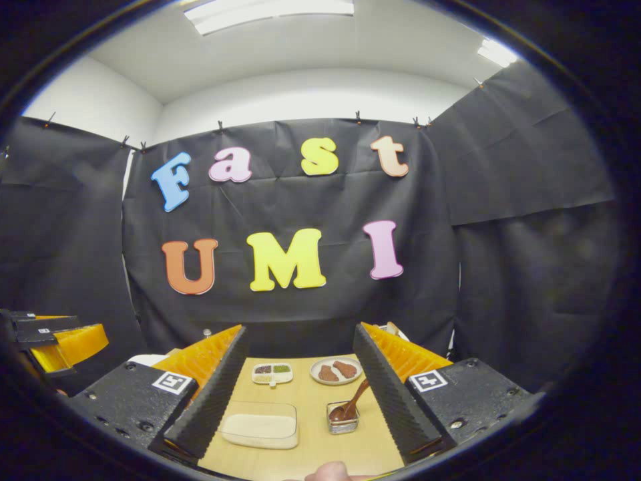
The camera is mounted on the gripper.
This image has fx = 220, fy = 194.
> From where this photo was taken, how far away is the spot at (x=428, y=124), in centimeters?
118.5 centimeters
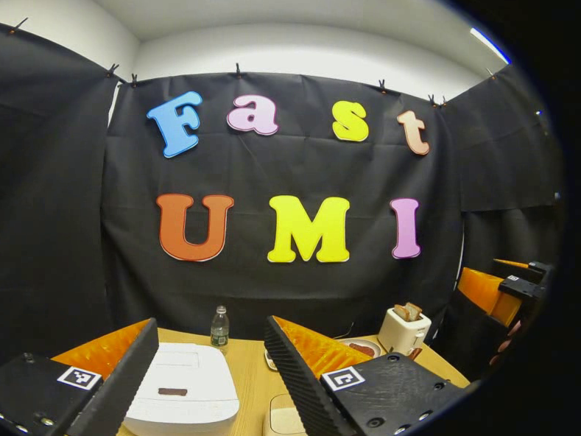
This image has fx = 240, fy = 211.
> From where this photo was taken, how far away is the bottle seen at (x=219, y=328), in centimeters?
66.7 centimeters
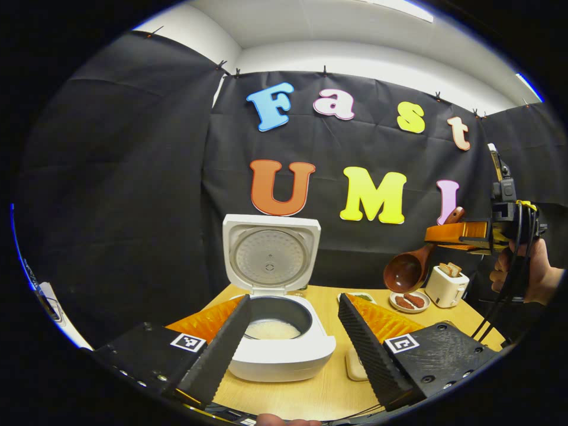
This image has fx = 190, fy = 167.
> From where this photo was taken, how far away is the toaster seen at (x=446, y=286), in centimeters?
51.0 centimeters
